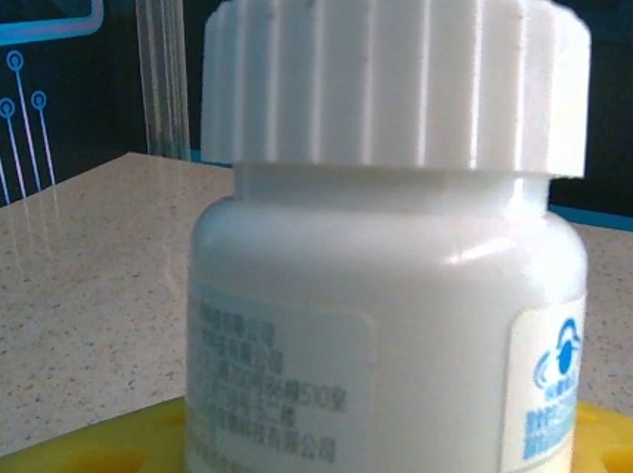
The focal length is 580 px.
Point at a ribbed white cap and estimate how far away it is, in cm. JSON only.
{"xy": [340, 71], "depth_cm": 4.8}
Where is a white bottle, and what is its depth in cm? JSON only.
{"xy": [385, 314], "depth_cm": 4.7}
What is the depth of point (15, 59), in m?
0.508
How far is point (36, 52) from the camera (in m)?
0.529
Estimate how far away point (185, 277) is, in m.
0.422
